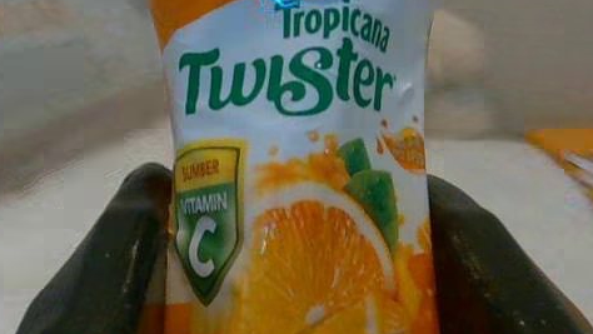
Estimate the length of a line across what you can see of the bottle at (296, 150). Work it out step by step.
Actual span ~ 4.0 cm
Opposite edges: (174, 150), (424, 150)
Span in pixels = 424 - 174 = 250 px
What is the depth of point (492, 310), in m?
0.064
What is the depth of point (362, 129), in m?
0.073
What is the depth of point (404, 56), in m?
0.080
